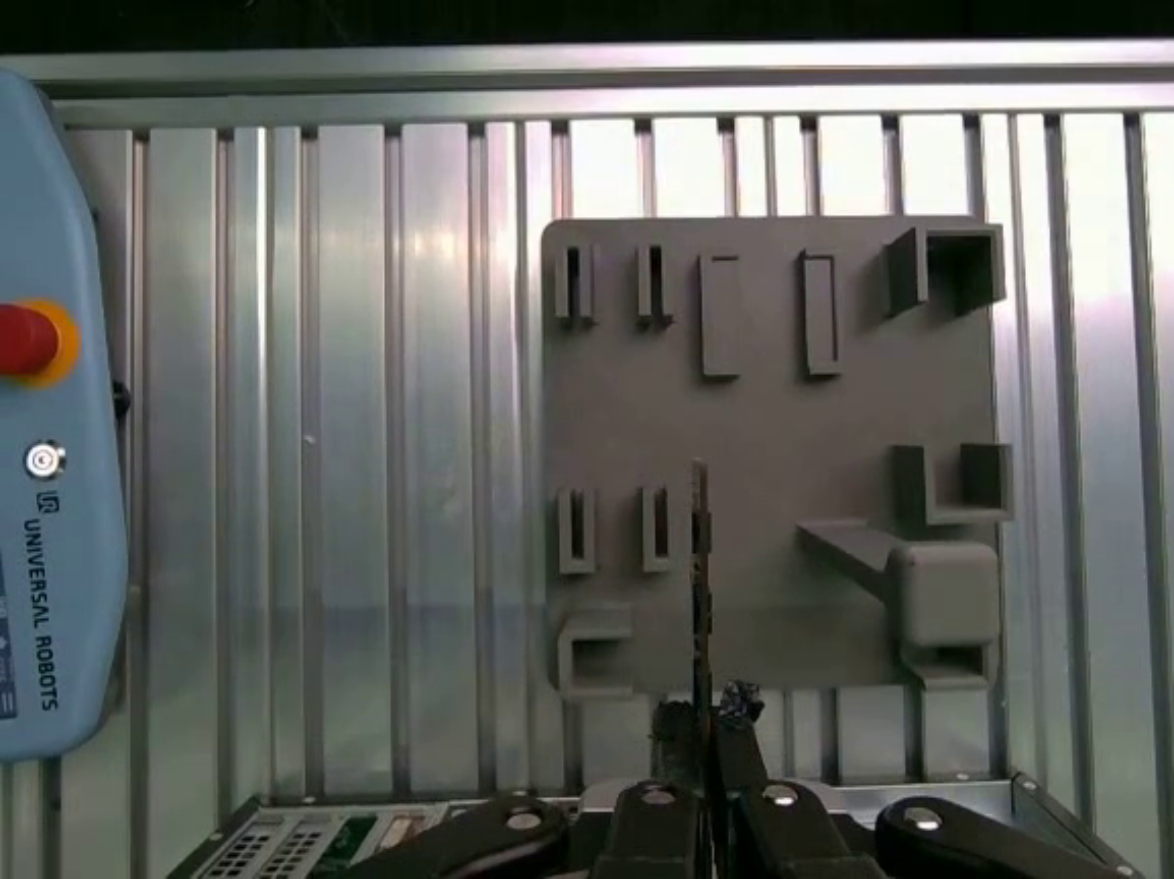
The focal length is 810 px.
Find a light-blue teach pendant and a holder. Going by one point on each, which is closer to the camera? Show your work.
Light-blue teach pendant: at (41, 430), depth ≈ 33.4 cm
Holder: at (814, 454), depth ≈ 37.1 cm
Depths: 33.4 < 37.1
Closer to the camera: light-blue teach pendant
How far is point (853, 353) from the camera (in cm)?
37.3
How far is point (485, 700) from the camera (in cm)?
36.8
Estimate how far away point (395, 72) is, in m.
0.378
